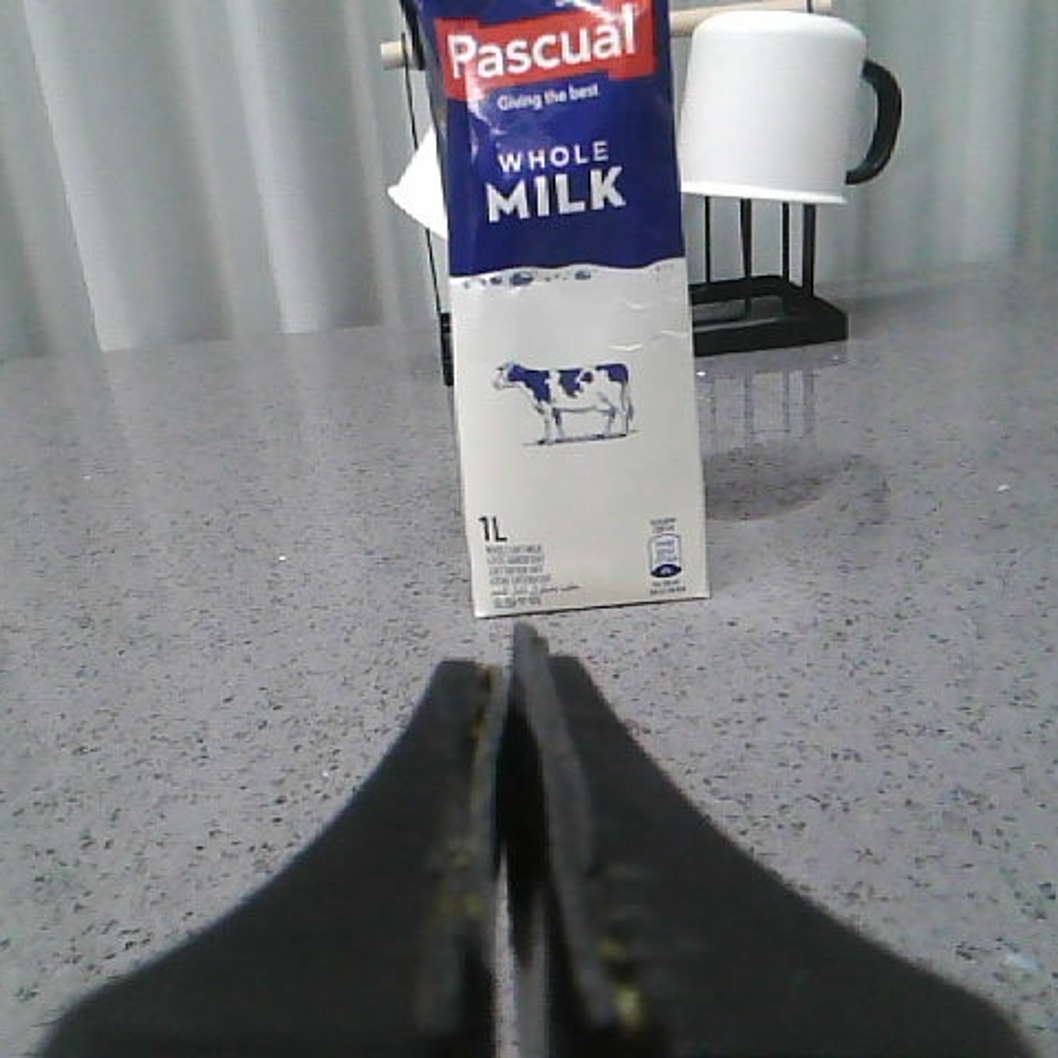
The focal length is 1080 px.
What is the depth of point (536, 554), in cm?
33.0
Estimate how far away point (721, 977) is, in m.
0.06
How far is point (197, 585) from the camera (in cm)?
39.0
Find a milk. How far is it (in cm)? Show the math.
Pixel: (569, 331)
Endpoints: (451, 309), (687, 292)
Size in the image = √((687 − 451)² + (309 − 292)²) = 237 px
Real size ≈ 6.5 cm
Depth = focal length × real size / size in the image = 1080 × 6.5 / 237 = 29.6 cm
